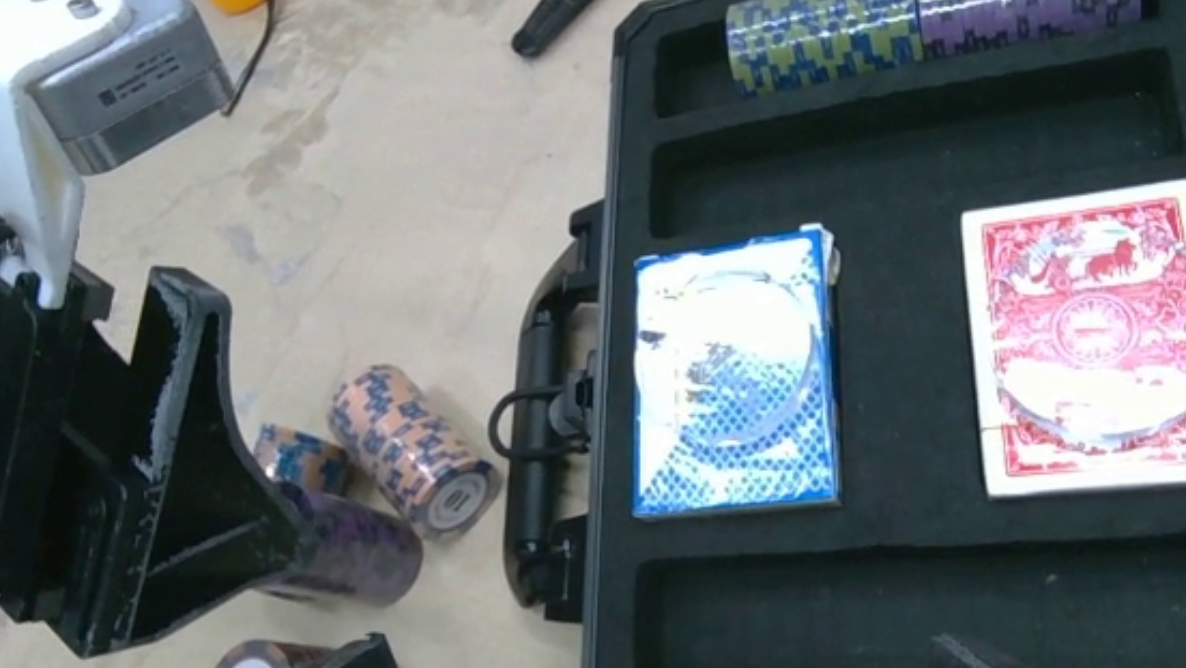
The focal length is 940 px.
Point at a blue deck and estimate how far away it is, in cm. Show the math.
Pixel: (735, 379)
Edge pixels: (728, 246), (736, 510)
Size in the image = sqrt((736 - 728)^2 + (510 - 246)^2) = 264 px
Physical size ≈ 8.9 cm
Distance = focal length * physical size / size in the image = 940 * 8.9 / 264 = 31.7 cm
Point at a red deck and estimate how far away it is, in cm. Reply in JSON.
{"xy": [1101, 336], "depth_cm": 26.0}
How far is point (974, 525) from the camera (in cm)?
26.5
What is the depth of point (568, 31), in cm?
45.5
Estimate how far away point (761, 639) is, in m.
0.300
